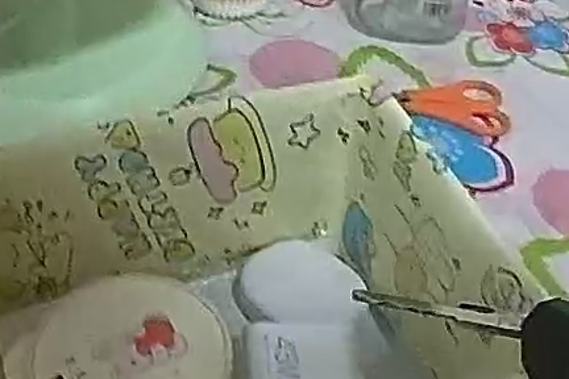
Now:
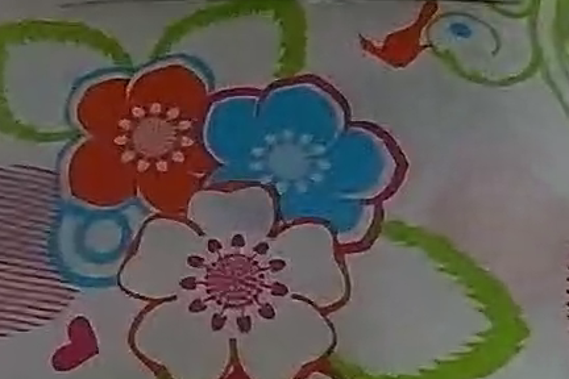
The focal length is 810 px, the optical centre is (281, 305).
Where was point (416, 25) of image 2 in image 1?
out of view
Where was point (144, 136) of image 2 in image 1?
out of view
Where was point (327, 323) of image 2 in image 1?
out of view
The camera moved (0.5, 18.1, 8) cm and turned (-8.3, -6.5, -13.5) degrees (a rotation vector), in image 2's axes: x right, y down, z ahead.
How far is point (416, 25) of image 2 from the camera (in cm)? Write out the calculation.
Same point in image 1: out of view, so can't triangulate
Estimated depth ≈ 18.4 cm
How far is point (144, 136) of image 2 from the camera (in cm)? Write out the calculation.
Same point in image 1: out of view, so can't triangulate
Estimated depth ≈ 16.0 cm
